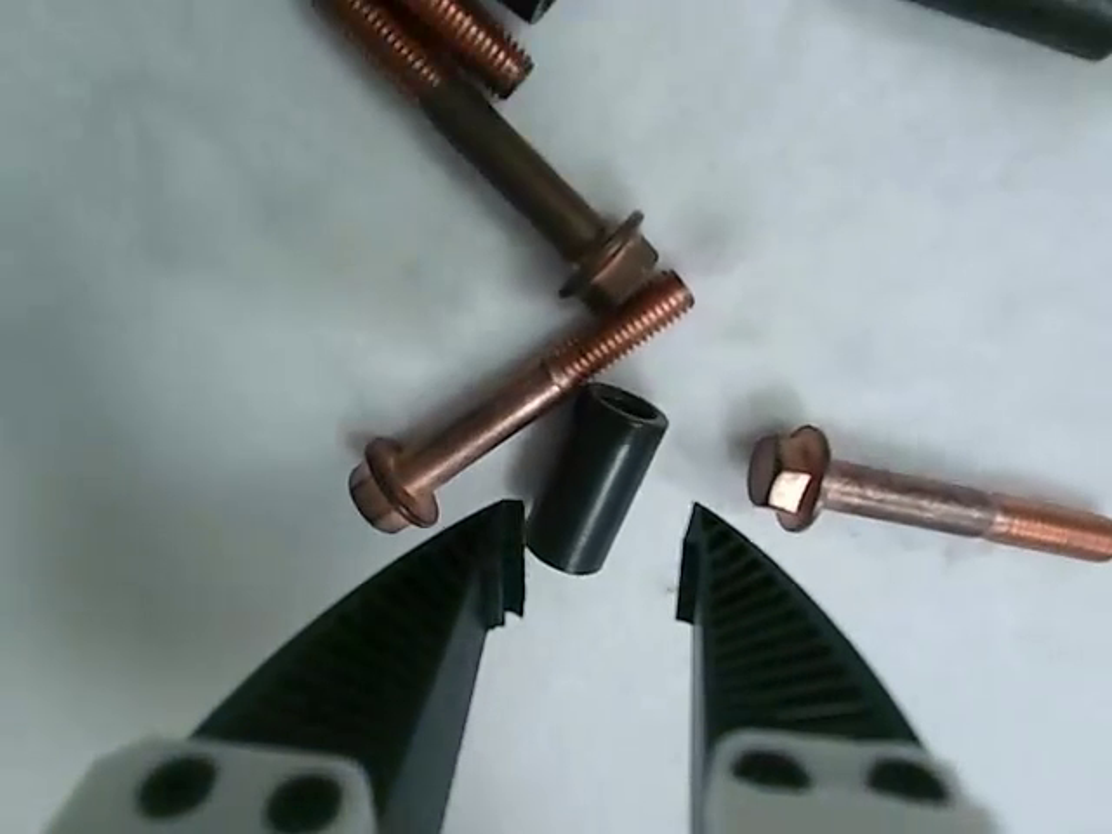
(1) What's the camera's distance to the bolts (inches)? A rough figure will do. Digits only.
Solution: 6
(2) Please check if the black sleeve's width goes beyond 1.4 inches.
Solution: No.
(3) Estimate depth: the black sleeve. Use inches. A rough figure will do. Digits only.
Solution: 6
